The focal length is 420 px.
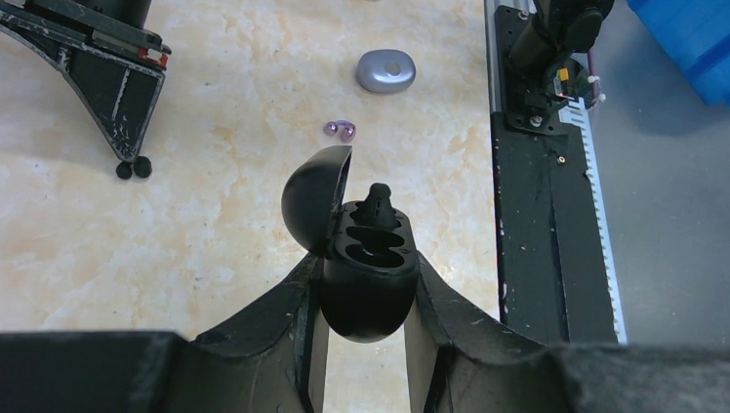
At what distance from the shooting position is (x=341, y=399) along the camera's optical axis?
32.4cm

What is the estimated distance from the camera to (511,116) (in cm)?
47.9

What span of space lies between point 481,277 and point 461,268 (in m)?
0.02

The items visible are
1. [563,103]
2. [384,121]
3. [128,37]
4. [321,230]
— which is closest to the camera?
[321,230]

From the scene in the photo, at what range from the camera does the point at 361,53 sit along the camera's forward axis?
0.47 meters

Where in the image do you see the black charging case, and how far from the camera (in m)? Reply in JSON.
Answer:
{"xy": [369, 289], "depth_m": 0.096}

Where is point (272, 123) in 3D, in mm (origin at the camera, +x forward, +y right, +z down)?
(409, -90, -81)

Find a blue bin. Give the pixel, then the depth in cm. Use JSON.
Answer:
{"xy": [715, 31], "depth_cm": 54.5}

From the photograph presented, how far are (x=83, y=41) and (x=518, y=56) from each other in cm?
43.0

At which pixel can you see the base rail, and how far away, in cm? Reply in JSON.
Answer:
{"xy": [539, 216], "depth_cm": 43.8}

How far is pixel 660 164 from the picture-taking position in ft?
1.69

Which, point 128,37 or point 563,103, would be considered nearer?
point 128,37

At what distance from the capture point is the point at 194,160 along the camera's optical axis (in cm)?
37.4

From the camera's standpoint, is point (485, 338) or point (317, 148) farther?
point (317, 148)

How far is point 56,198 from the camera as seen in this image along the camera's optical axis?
33.2 centimetres

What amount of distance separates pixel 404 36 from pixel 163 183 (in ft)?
1.05

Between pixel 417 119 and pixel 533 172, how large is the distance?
14.0 centimetres

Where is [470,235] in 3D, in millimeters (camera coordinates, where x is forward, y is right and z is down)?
(412, 103, 29)

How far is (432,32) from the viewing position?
1.698 feet

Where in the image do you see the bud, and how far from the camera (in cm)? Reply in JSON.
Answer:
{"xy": [132, 167], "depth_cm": 35.4}

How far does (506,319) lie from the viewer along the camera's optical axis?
0.38 metres
